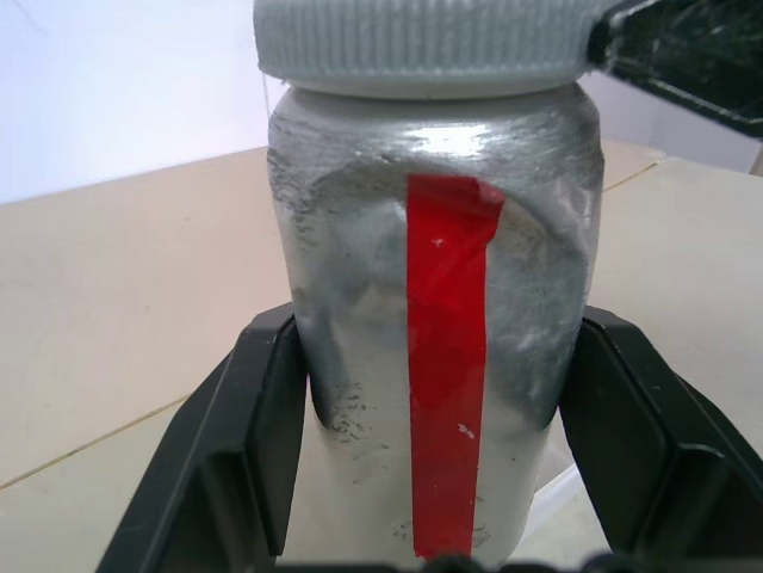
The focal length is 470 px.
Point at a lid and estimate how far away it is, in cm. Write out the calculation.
Location: (372, 48)
Opposite edges: (258, 49), (585, 49)
Size in the image = 585 − 258 = 327 px
Actual size ≈ 4.1 cm
Distance = focal length × actual size ÷ size in the image = 470 × 4.1 ÷ 327 = 5.9 cm
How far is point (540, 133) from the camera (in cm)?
5.8
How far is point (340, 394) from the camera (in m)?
0.08
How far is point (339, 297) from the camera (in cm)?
6.8
